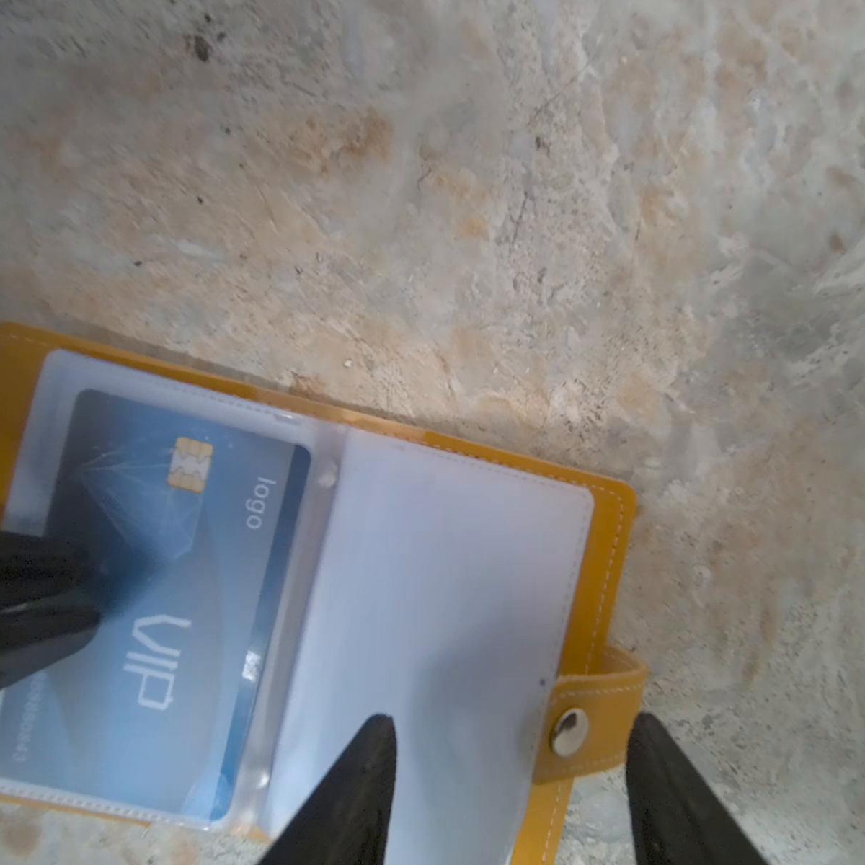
Prompt: Would the pale bluish VIP card located at (178, 491) get closer to the centre if the camera's view shifted right?
Response: no

Prompt: Which side edge of the frame is the pale bluish VIP card located at (178, 491) farthest from: right or left?
Response: right

